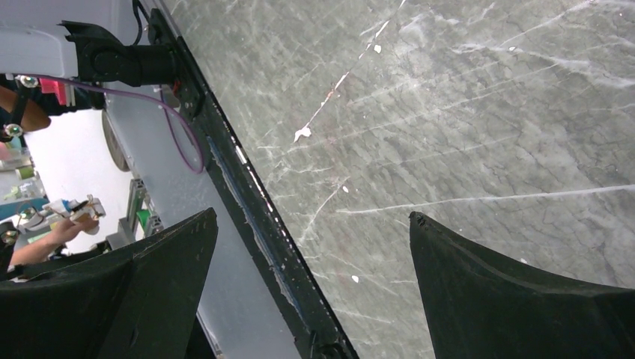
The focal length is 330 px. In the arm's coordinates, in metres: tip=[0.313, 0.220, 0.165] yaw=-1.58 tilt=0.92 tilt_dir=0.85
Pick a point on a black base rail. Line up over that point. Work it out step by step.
Black base rail: pixel (247, 202)
Going straight down, the gripper lands at: (457, 157)
Gap right in the picture ≈ -0.312 m
Gap up in the picture ≈ -0.131 m
Picture right, in the arm's axes = (cos(yaw), sin(yaw)) = (cos(-1.58), sin(-1.58)) = (-0.009, -1.000)
Picture up, in the arm's axes = (-sin(yaw), cos(yaw)) = (1.000, -0.009)
Move = gap right × picture right + gap up × picture up = -0.312 × (-0.009, -1.000) + (-0.131) × (1.000, -0.009) = (-0.128, 0.313) m
Goal = tip + move = (0.313, 0.220) + (-0.128, 0.313) = (0.185, 0.533) m
Length of the move = √((-0.128)² + 0.313²) = 0.338 m
Lined up before the move (within 0.02 m)? 0.338 ≥ 0.02, so no
